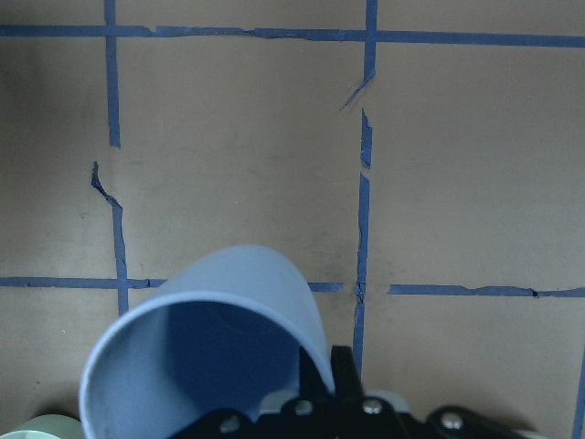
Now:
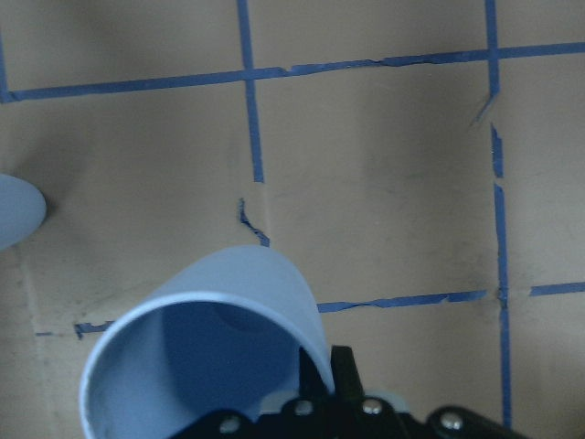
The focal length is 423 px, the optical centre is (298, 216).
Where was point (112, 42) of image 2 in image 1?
out of view
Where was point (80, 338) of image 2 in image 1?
out of view
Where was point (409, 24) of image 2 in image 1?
out of view
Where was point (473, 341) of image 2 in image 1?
hidden
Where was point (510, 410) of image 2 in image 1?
hidden
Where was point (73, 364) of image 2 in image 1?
out of view
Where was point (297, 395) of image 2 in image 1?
on the gripper
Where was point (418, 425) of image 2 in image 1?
on the gripper
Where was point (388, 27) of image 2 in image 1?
out of view
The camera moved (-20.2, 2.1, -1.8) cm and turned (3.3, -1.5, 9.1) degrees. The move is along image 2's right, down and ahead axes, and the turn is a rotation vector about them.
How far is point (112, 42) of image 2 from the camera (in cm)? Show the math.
In image 1: out of view, so can't triangulate
Depth ~ 41.0 cm
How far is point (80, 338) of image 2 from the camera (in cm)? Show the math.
In image 1: out of view, so can't triangulate
Depth ~ 44.3 cm
